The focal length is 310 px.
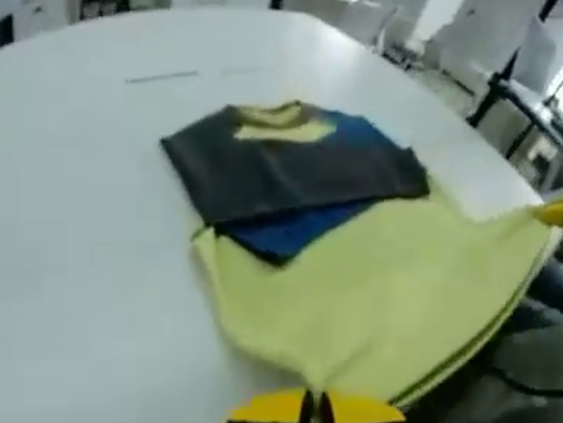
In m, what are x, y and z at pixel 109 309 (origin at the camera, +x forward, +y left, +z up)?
(0.210, 0.137, -0.070)

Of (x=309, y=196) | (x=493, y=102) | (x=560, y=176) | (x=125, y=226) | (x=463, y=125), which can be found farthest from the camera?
(x=560, y=176)

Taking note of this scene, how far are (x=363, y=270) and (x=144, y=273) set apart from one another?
0.625ft

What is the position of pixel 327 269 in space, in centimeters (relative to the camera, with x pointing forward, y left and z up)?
(26.9, -4.0, -5.0)

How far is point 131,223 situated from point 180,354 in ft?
0.43

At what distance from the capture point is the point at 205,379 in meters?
0.19

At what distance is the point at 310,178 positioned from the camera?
353 mm

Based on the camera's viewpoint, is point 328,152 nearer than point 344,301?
No

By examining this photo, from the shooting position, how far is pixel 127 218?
271mm

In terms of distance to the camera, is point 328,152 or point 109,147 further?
point 328,152

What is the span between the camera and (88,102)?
398 mm

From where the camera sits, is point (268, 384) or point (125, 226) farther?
point (125, 226)

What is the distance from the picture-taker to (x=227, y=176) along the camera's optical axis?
12.69 inches

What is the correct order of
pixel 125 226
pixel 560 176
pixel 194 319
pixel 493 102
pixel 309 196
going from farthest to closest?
pixel 560 176, pixel 493 102, pixel 309 196, pixel 125 226, pixel 194 319

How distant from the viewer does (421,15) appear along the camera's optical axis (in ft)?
10.64

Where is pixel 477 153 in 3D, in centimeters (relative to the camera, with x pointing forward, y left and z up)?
(56.5, -40.7, 13.9)

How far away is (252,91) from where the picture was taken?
48.8 centimetres

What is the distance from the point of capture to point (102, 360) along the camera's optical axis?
0.18m

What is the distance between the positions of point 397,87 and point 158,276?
0.70 metres

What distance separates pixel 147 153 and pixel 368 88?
1.579ft

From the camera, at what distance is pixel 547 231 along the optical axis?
0.853 feet

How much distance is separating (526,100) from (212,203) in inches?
33.29

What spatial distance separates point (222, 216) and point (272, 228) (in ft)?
0.16
